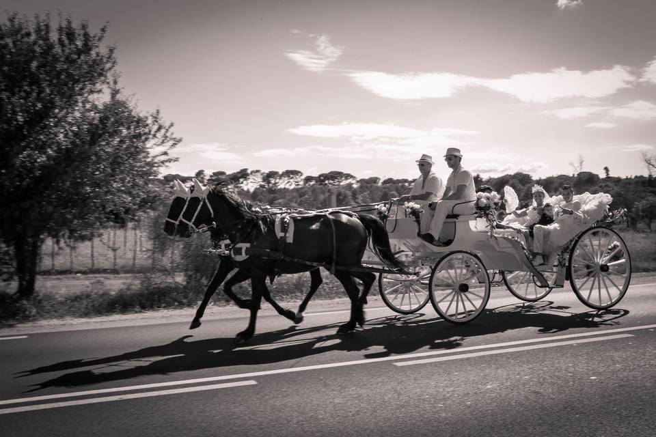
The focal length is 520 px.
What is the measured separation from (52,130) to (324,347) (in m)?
6.28

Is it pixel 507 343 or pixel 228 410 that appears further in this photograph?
pixel 507 343

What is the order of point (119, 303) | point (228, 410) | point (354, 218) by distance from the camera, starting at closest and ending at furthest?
point (228, 410) → point (354, 218) → point (119, 303)

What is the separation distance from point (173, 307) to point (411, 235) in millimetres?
4686

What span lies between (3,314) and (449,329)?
7.18 metres

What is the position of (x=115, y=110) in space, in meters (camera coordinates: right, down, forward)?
(-4.01, -2.04, 9.87)

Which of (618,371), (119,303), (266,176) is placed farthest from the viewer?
(266,176)

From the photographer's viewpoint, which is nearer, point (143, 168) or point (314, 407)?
point (314, 407)

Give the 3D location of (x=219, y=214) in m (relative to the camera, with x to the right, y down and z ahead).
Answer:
(-1.51, -0.05, 7.29)

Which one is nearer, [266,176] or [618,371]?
[618,371]

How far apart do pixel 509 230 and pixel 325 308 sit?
347 cm

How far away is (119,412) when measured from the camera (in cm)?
453

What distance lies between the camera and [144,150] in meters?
10.5

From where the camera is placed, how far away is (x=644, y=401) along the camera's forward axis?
4.66 meters

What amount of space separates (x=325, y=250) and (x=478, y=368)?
287 cm

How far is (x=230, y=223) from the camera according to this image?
728cm

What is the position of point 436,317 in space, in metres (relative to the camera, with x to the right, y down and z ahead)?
(1.76, 1.59, 8.43)

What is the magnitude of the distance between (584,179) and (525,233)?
163 ft

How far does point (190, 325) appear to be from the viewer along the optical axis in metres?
7.42

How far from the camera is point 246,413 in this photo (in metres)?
4.49

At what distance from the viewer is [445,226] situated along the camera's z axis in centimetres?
824

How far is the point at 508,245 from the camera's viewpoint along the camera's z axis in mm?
8648

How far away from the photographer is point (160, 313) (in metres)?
9.20
